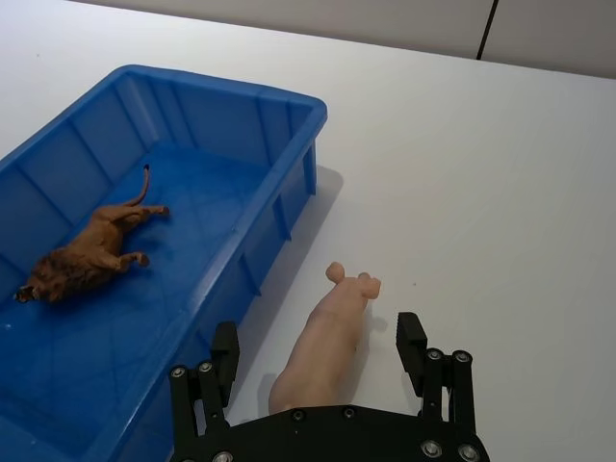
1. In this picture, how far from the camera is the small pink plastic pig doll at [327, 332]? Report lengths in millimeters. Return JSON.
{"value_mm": 184}
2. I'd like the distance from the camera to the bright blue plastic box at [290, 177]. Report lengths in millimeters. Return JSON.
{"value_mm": 223}
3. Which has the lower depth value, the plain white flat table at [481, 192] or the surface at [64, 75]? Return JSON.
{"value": "plain white flat table at [481, 192]"}
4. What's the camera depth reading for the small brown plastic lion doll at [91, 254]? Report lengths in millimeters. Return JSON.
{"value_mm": 240}
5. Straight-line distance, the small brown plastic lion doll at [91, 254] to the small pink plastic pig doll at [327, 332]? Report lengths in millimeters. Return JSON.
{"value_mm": 161}
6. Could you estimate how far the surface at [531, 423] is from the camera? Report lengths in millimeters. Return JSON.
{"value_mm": 197}
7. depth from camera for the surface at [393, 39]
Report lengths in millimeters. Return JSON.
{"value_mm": 434}
